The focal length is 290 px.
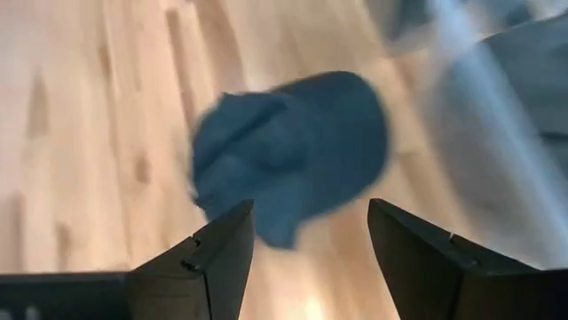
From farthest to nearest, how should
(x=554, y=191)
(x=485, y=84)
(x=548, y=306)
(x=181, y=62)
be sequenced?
(x=181, y=62)
(x=485, y=84)
(x=554, y=191)
(x=548, y=306)

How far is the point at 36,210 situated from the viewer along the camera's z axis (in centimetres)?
34.7

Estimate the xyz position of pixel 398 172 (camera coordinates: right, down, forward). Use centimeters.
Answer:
(11.9, 1.3, 31.4)

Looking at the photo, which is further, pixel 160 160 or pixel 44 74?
pixel 44 74

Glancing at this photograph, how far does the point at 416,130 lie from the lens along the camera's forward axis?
32.3 centimetres

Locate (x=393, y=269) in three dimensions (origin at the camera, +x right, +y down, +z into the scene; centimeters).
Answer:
(3.1, 3.3, 8.6)

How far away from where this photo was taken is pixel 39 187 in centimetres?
35.5

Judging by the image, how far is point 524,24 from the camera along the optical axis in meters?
0.329

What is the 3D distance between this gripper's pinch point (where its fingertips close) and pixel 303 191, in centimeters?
17.5

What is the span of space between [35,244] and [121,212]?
109 millimetres

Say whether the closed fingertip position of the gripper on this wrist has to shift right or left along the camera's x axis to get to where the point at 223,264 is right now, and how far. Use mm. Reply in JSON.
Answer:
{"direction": "left", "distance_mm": 26}

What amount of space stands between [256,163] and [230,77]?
148 millimetres

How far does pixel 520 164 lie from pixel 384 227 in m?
0.289

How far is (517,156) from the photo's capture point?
0.295 m

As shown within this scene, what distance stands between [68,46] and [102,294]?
512 millimetres

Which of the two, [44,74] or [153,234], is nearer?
[153,234]

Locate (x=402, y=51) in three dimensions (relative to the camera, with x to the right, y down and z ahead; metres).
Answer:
(0.139, -0.134, 0.351)

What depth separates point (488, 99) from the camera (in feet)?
1.044

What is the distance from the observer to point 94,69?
0.394 meters

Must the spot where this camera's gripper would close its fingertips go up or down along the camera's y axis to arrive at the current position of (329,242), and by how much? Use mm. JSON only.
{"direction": "down", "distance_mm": 68}

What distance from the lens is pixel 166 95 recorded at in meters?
0.371

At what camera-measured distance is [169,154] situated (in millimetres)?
348

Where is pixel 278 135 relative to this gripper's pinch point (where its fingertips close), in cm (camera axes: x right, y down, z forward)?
(-2.1, -4.2, 16.0)

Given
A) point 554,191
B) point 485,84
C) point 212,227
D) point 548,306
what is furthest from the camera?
point 485,84

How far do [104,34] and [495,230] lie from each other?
21.71 inches

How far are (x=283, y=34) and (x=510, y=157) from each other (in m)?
0.300
